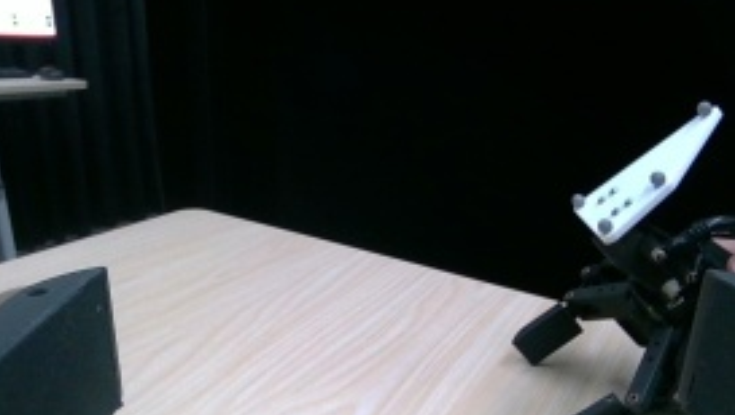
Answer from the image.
- quick q: the surface at (119, 103) farther from cam than the surface at (286, 241)? True or false?
- True.
- Depth to the surface at (604, 351), please.
- I'd estimate 0.40 m.
- The surface at (144, 68) — depth?
- The surface at (144, 68) sits about 2.50 m away.
- Find the real distance, not the image one, between the surface at (47, 246) and the surface at (604, 351).
- That's roughly 2.40 m.
- Give me the range from the camera to the surface at (47, 246).
- 2.30 m.
- Estimate depth: the surface at (71, 149).
- The camera is 2.30 m from the surface at (71, 149).
- Quick sanity check: the surface at (84, 165) more than 1 m out from the camera? True or false?
- True.
